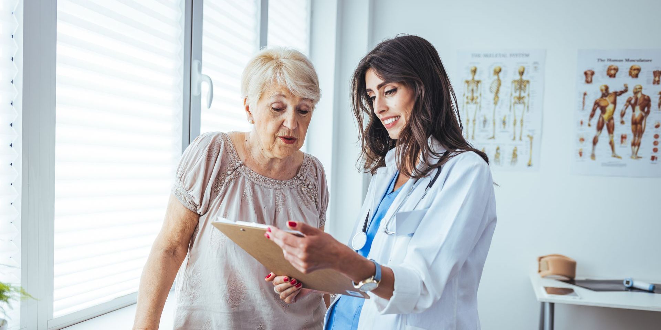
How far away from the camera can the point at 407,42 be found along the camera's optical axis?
4.18ft

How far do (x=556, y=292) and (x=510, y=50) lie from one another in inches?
65.8

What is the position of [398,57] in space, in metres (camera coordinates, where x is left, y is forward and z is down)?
(-0.19, 1.26, -0.31)

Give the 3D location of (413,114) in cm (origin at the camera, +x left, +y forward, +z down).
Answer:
(-23, 124, -14)

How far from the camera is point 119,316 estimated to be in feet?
5.19

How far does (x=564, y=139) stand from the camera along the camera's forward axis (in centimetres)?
307

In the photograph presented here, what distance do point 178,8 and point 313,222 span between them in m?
1.06

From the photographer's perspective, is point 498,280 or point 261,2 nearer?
point 261,2

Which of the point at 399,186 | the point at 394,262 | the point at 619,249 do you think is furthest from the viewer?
the point at 619,249

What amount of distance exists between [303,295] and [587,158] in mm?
2541

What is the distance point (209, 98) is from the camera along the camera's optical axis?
1848mm

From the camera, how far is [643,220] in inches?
116

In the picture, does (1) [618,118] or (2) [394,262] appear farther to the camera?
(1) [618,118]

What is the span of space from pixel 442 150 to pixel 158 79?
1.14 metres

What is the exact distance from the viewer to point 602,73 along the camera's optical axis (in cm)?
301

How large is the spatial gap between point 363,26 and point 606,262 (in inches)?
92.5

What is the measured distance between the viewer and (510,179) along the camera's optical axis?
3.15m

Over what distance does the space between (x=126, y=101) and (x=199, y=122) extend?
14.9 inches

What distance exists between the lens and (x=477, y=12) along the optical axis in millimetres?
3199

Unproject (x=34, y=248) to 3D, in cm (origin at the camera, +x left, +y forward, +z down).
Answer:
(83, 125, 23)

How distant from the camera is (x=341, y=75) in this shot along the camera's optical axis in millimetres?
3312

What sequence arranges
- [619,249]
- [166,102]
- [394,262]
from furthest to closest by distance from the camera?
1. [619,249]
2. [166,102]
3. [394,262]

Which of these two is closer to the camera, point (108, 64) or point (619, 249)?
point (108, 64)
